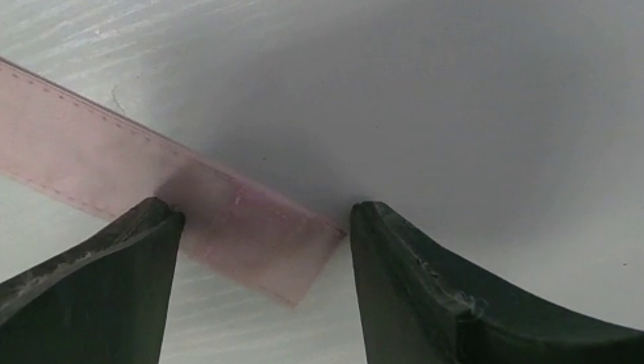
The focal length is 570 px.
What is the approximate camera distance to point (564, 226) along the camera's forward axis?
0.157m

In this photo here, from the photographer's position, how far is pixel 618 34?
0.437 feet

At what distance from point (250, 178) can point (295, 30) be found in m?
0.039

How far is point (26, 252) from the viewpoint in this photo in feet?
0.496

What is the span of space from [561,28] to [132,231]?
105 millimetres

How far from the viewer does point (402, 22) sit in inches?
5.06

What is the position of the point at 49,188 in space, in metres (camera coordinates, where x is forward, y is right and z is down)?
(0.143, -0.071, 0.002)

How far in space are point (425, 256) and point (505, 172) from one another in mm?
57

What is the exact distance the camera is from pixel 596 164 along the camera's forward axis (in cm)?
14.9

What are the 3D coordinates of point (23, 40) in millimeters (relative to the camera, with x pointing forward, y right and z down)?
(124, -70, -33)

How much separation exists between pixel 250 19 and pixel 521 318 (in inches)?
3.35

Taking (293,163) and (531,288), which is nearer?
(293,163)

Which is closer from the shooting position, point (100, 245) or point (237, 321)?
point (100, 245)

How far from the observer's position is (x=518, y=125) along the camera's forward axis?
0.143 m

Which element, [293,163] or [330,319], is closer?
[293,163]

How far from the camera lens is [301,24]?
0.127 meters

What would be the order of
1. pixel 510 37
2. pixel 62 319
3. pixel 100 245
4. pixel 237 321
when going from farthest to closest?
pixel 237 321
pixel 510 37
pixel 100 245
pixel 62 319

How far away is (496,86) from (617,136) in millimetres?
34

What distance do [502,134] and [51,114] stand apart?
0.365ft

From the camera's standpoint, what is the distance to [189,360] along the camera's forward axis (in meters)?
0.172

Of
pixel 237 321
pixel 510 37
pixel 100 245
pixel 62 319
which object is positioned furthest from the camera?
pixel 237 321

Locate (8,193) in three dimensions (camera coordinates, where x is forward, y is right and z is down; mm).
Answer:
(142, -82, 3)

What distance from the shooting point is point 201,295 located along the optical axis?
0.528 feet
